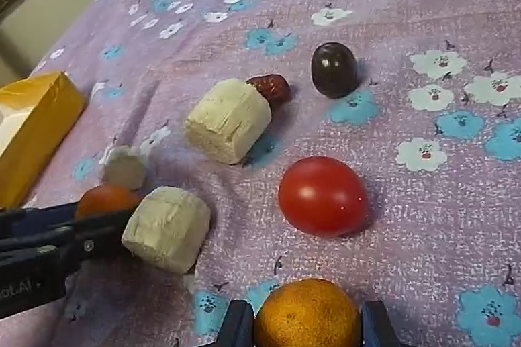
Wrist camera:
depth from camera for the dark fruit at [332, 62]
7.4 in

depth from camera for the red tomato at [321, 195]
5.6 in

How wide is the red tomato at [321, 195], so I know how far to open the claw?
1.3 in

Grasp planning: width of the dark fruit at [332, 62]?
0.9 in

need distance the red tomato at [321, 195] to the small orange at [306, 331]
2.0 in

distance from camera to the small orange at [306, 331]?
4.3 in

